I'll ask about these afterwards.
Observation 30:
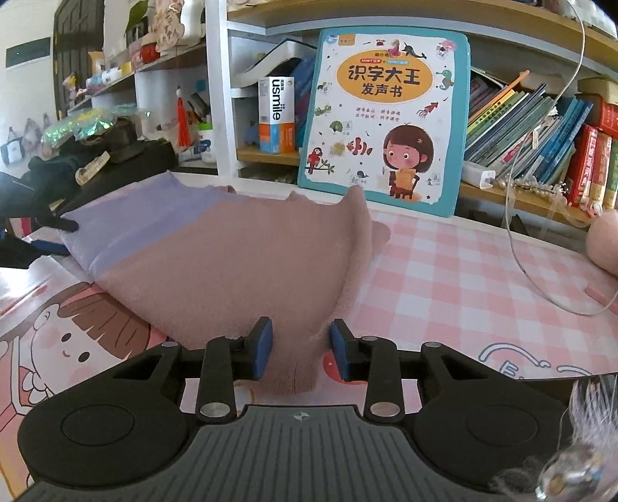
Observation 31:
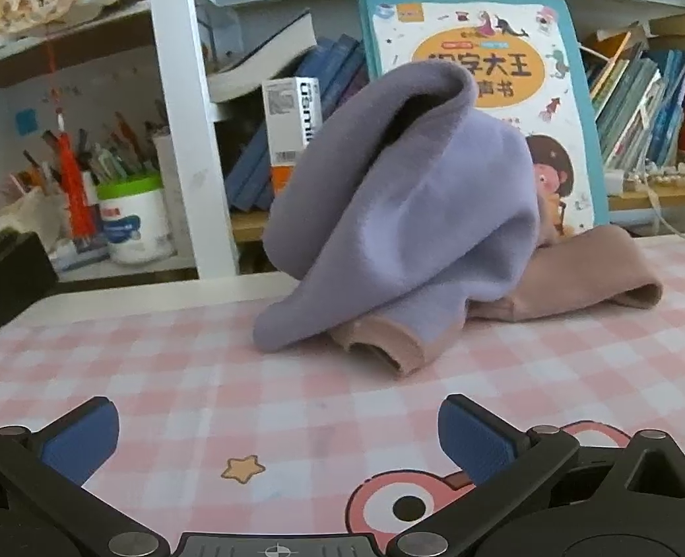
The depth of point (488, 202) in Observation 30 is 15 inches.
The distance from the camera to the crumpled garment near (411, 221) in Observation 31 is 12 inches.
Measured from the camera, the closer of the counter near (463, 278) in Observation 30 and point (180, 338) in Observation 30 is point (180, 338) in Observation 30.
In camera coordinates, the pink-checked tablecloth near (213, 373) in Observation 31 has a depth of 12 inches.
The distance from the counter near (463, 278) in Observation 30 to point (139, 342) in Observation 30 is 11 inches.
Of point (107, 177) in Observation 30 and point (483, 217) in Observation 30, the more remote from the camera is point (107, 177) in Observation 30.
